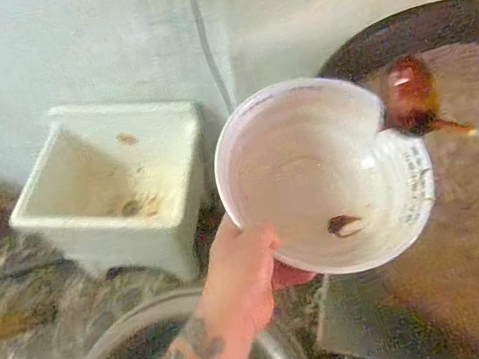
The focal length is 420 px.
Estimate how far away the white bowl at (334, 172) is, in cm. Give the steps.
Endpoints: (214, 176), (433, 176)
Physical size ≈ 23.4 cm
Size in pixels = 433 − 214 = 219 px
Distance = focal length × physical size ÷ size in pixels = 420 × 23.4 ÷ 219 = 44.9 cm
